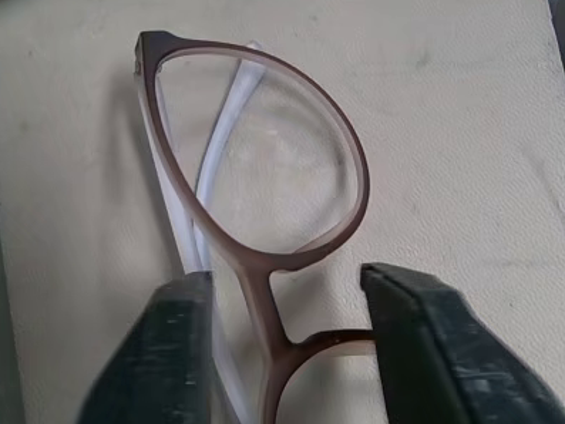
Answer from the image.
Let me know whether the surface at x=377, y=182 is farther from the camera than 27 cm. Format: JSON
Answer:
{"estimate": false}
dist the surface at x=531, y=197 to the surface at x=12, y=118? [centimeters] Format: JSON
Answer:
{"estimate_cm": 11.6}
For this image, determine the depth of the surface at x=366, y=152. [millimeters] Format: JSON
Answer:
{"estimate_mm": 125}
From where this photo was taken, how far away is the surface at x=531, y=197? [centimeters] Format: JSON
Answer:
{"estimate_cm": 12.4}
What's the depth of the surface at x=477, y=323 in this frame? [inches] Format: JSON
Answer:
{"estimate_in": 3.5}
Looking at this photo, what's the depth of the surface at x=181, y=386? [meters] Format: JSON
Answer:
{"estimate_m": 0.069}
